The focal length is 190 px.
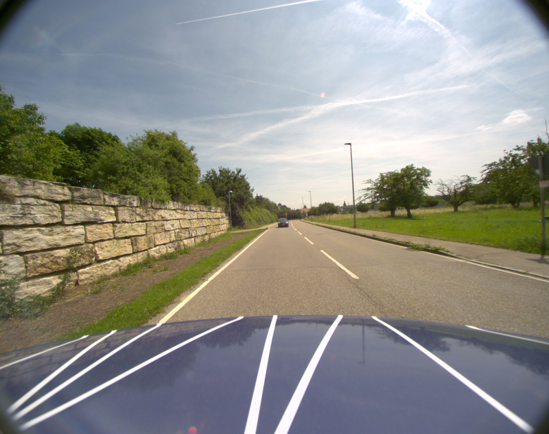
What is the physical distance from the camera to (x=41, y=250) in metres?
4.14

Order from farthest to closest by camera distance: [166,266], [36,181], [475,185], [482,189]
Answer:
[475,185] > [482,189] > [166,266] > [36,181]

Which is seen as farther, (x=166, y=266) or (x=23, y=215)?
(x=166, y=266)

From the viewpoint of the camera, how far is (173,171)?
34.4 ft

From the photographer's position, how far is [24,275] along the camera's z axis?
3812 mm

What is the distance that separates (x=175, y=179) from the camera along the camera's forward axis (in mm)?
10429

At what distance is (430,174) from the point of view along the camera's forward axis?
24.5 m

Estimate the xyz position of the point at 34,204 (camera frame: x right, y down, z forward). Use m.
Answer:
(-5.14, -0.31, 4.12)

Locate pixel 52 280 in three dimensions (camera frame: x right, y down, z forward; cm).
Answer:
(-502, 139, 434)

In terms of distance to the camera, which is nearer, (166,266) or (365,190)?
(166,266)

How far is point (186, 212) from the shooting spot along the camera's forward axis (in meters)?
11.1

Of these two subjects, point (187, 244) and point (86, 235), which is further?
point (187, 244)

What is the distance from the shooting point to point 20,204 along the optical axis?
3888 millimetres

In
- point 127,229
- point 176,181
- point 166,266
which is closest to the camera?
point 127,229

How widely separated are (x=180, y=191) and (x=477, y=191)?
45.2 meters

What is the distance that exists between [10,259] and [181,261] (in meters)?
4.89

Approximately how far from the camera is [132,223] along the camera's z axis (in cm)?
675

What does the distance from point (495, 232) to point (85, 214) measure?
16585mm

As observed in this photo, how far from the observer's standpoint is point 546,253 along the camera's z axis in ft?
17.7

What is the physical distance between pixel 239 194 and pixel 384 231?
18.0m

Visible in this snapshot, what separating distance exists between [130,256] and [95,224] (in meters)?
1.61

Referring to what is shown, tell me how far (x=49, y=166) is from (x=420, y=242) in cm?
1395

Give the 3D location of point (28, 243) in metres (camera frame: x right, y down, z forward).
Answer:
(-5.05, 0.50, 3.94)
